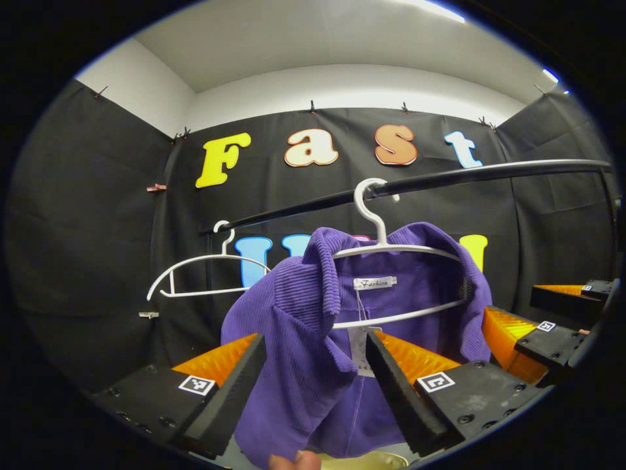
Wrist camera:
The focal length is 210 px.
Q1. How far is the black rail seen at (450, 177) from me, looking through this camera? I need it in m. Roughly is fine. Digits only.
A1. 0.18

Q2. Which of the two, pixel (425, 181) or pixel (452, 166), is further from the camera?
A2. pixel (452, 166)

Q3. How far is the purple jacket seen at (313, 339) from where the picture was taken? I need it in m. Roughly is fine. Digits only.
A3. 0.18

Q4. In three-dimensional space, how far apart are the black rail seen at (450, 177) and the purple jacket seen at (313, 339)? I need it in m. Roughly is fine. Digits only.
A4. 0.24

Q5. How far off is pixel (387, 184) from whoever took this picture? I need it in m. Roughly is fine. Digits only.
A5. 0.23

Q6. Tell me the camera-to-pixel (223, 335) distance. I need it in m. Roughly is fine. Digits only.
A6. 0.20

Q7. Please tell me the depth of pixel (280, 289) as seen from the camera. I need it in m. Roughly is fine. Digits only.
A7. 0.20

